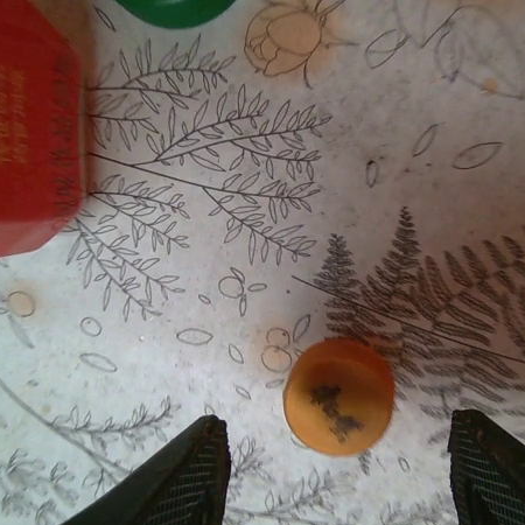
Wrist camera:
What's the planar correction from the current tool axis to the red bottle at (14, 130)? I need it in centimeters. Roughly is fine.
The gripper should go 7 centimeters left and 6 centimeters up.

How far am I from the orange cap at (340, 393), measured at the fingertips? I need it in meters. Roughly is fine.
0.02 meters, roughly.

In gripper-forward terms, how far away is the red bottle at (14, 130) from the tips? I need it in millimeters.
It's 27 millimeters.

